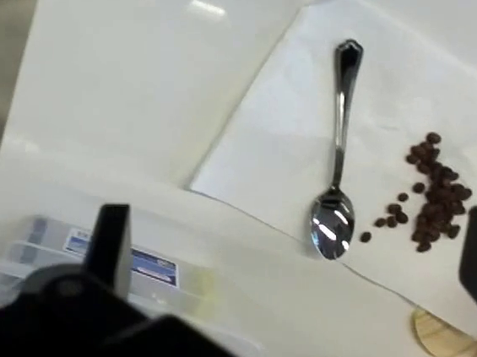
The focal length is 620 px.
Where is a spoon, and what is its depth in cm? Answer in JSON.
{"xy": [344, 110], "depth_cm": 45.2}
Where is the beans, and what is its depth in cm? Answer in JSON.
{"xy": [441, 196], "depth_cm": 47.4}
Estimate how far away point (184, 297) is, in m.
0.448
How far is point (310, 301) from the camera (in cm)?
52.4
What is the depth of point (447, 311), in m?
0.513
